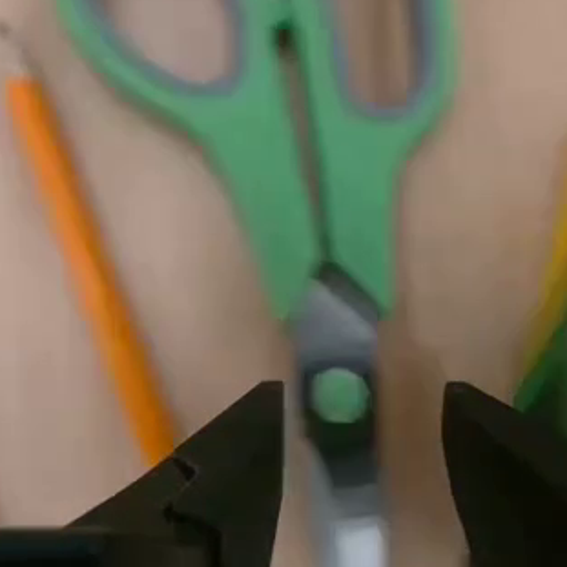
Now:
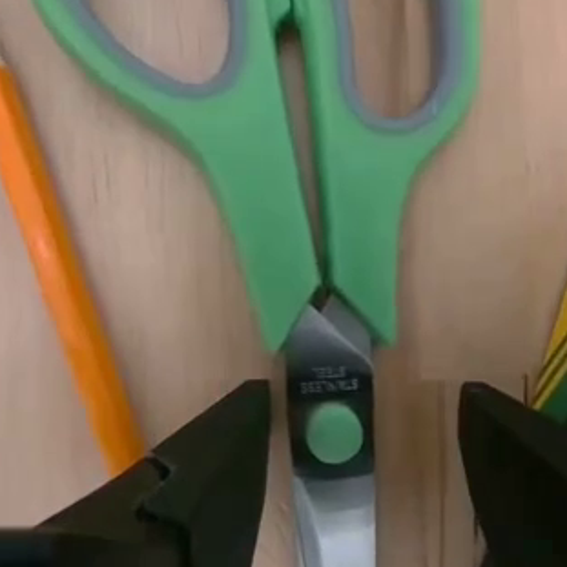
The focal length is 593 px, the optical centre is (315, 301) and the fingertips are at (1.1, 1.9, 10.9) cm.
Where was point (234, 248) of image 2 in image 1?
[246, 237]
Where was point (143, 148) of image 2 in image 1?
[161, 146]
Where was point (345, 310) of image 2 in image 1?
[348, 285]
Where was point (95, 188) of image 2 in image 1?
[121, 188]
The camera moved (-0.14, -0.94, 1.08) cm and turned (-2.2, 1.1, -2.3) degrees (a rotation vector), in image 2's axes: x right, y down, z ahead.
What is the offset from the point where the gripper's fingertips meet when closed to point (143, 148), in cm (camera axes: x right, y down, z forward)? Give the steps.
Same point in image 1: (161, 146)
Lens distortion: small
Without the rotation = (161, 146) rotated by (2.2, -1.1, 2.3) degrees = (154, 114)
Parallax in y = 114 − 148 = -34 px
Pixels from centre = 114 − 301 = -187 px
Depth = (focal length × move down − pixels from centre × move ahead) ÷ parallax = (593 × (-0.94) − (-187) × 1.08) ÷ (-34) = (-557.42 − (-201.96)) ÷ (-34) = -355.46 ÷ (-34) = 10.5 cm
Right of the camera = (x − centre x) × depth ÷ focal length = (143 − 315) × 10.5 ÷ 593 = -3.0 cm
Down from the camera = (y − centre y) × depth ÷ focal length = (148 − 301) × 10.5 ÷ 593 = -2.7 cm
Offset = (right, down, depth) − fingertips = (-3.0, -2.7, 10.5) − (1.1, 1.9, 10.9) = (-4.1, -4.6, -0.4) cm
Between the fingers? no
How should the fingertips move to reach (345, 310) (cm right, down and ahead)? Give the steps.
Same point in image 1: (348, 285)
Lens distortion: small
Without the rotation = (348, 285) rotated by (2.2, -1.1, 2.3) degrees = (338, 263)
Parallax in y = 263 − 310 = -47 px
Pixels from centre = 263 − 301 = -38 px
Depth = (focal length × move down − pixels from centre × move ahead) ÷ parallax = (593 × (-0.94) − (-38) × 1.08) ÷ (-47) = (-557.42 − (-41.04)) ÷ (-47) = -516.38 ÷ (-47) = 11.0 cm
Right of the camera = (x − centre x) × depth ÷ focal length = (345 − 315) × 11.0 ÷ 593 = 0.6 cm
Down from the camera = (y − centre y) × depth ÷ focal length = (310 − 301) × 11.0 ÷ 593 = 0.2 cm
Offset = (right, down, depth) − fingertips = (0.6, 0.2, 11.0) − (1.1, 1.9, 10.9) = (-0.5, -1.7, 0.1) cm
Between the fingers? maybe
